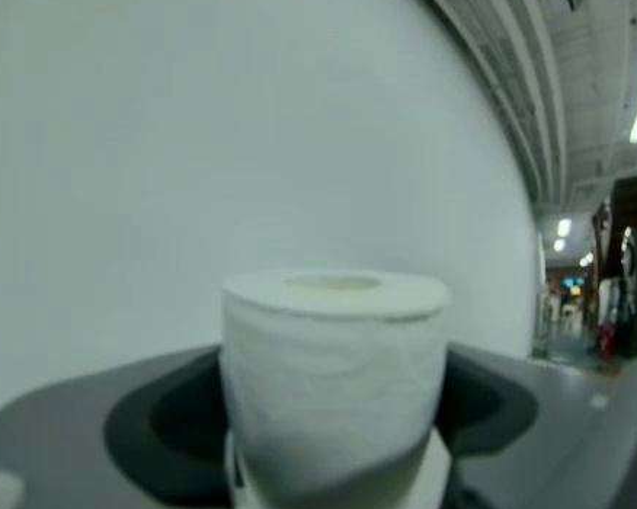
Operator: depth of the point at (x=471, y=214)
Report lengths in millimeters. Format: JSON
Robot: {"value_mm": 498}
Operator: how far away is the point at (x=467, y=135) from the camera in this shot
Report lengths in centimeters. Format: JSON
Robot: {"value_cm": 55.2}
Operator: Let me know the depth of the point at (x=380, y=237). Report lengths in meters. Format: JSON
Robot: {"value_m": 0.276}
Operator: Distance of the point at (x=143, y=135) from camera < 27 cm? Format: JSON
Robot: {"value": true}
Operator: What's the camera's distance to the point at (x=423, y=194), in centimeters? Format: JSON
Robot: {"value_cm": 34.9}
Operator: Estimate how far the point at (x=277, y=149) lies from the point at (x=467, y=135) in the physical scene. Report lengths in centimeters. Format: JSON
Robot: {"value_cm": 68.2}
